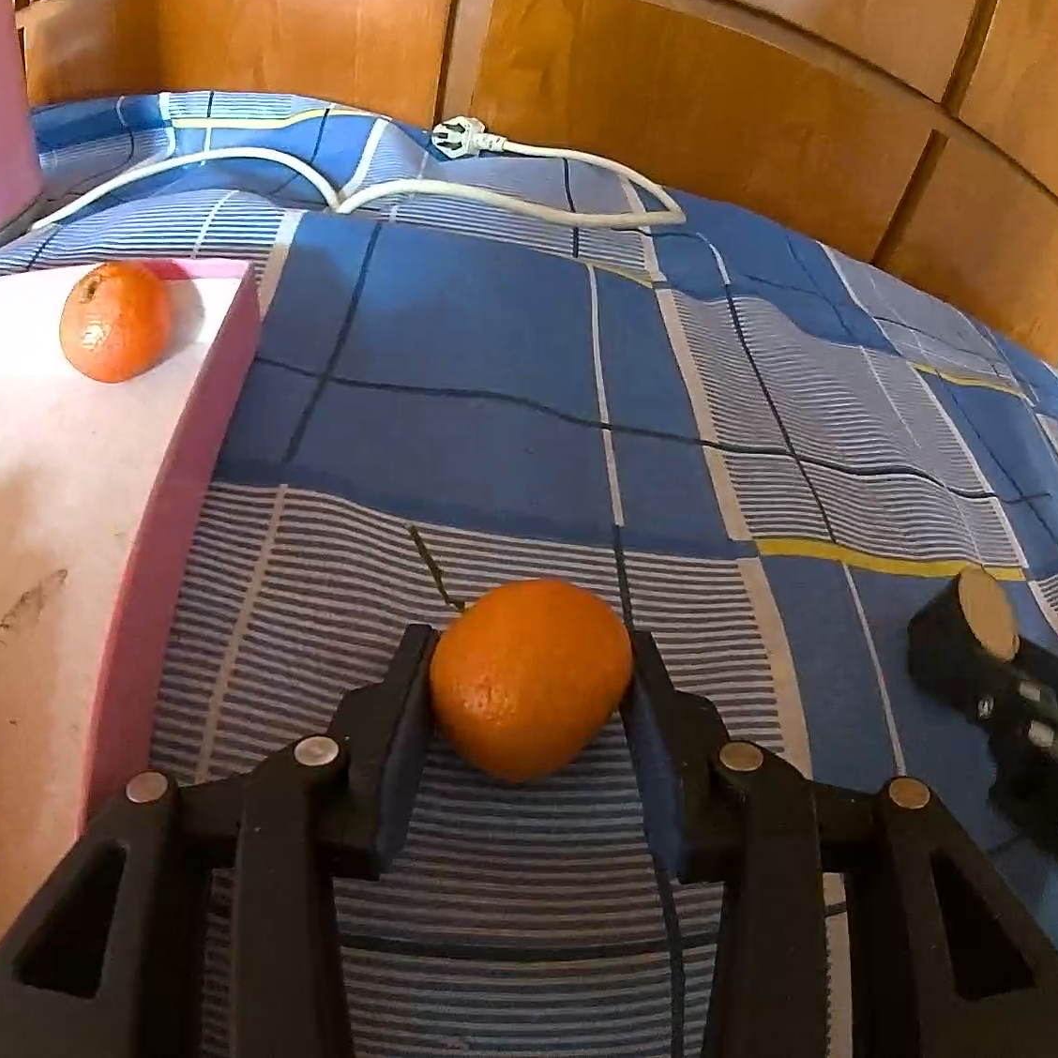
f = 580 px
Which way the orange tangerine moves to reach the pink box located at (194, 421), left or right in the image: left.
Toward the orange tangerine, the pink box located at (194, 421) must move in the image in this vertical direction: down.
